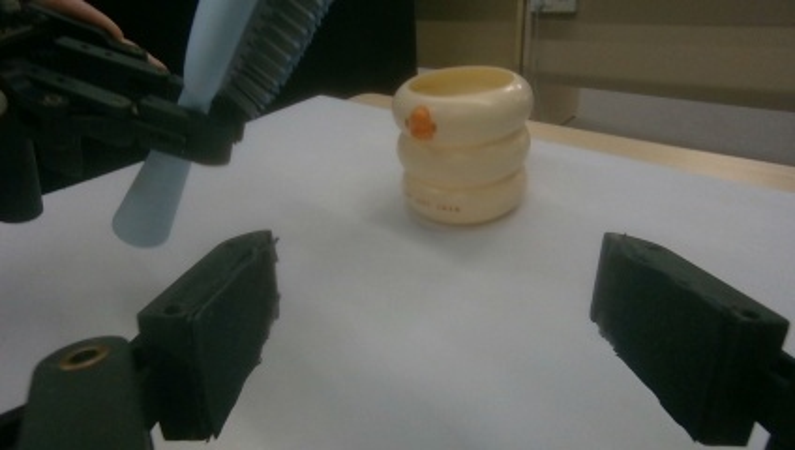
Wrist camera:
Prompt: Let's figure out how wide the cup at (462, 145) is. A rough figure will do.
Response: About 10 cm.

Prompt: Who's farther from the camera here, the cup at (462, 145) or the brush at (210, 89)?
Response: The cup.

Prompt: Taking depth into account, what's the distance between the cup at (462, 145) and the brush at (210, 89)? A rough figure will do.
Response: About 16 cm.

